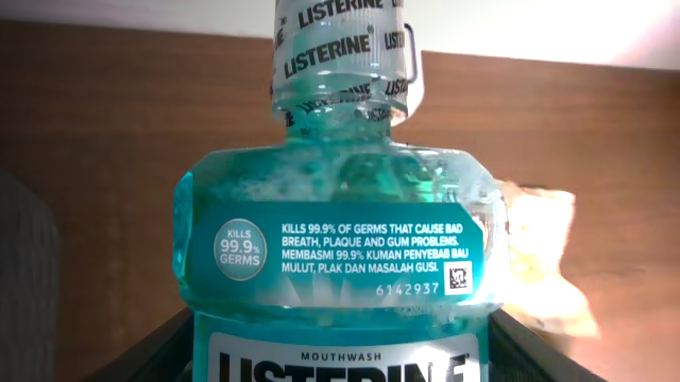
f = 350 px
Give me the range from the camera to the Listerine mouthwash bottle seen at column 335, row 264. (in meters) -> 0.063
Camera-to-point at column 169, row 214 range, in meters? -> 0.398
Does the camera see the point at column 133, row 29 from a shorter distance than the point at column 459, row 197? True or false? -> false
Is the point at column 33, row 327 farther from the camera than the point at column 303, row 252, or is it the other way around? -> point at column 33, row 327
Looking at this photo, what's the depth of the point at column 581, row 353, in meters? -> 0.504
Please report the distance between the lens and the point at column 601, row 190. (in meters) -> 0.620
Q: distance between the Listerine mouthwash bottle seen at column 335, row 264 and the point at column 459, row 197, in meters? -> 0.027
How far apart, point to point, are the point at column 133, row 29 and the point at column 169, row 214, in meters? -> 0.261
